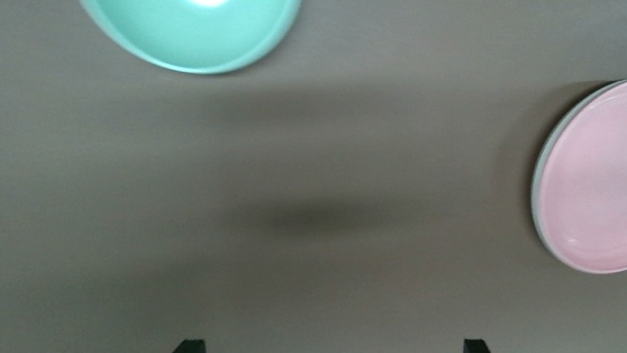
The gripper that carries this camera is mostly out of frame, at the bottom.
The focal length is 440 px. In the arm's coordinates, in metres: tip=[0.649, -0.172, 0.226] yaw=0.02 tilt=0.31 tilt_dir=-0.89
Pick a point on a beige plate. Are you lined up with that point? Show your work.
Beige plate: pixel (539, 205)
Where the gripper would land: (298, 171)
Offset right in the picture ≈ 0.223 m
Offset up in the picture ≈ -0.044 m
Picture right, in the arm's axes = (cos(yaw), sin(yaw)) = (cos(0.02), sin(0.02)) = (1.000, 0.020)
Picture up, in the arm's axes = (-sin(yaw), cos(yaw)) = (-0.020, 1.000)
Move = offset right · picture right + offset up · picture up = 0.223 · (1.000, 0.020) + (-0.044) · (-0.020, 1.000) = (0.224, -0.040) m
New position = tip + move = (0.649, -0.172) + (0.224, -0.040) = (0.873, -0.212) m
Distance to move = √(0.224² + (-0.040)²) = 0.228 m
Lined up (within 0.02 m)? 0.228 ≥ 0.02, so no
